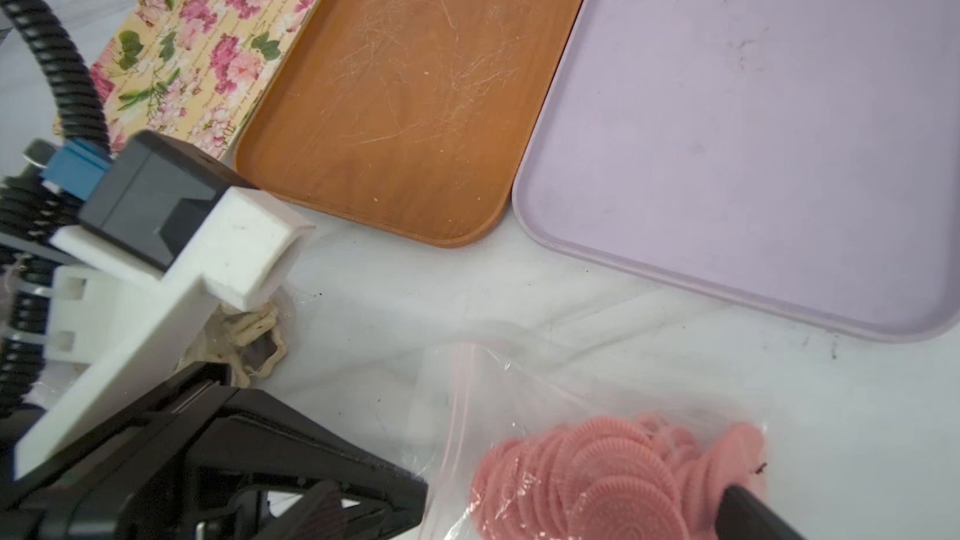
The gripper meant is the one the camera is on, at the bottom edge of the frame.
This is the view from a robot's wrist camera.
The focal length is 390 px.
Measure how far the lilac tray at <757, 152> is from the gripper's fingertips. Use a full sentence.
The Euclidean distance from the gripper fingertips to the lilac tray at <757, 152> is 21.5cm.
Give the horizontal offset in the image from the fingertips to the scratched brown rectangular tray at <386, 136>. Use a full sentence.
Lining my fingers up with the scratched brown rectangular tray at <386, 136> takes a sideways move of 10.5cm left.
How far apart sideways are the gripper tips and the ziploc bag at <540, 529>, and in what direction? Use a full sentence.
Compared with the fingertips, the ziploc bag sits off to the side by 0.3cm right.
Tool tip moves 7cm along its heading. Still short of the ziploc bag afterwards? Write 1 for yes and 0 for no.
0
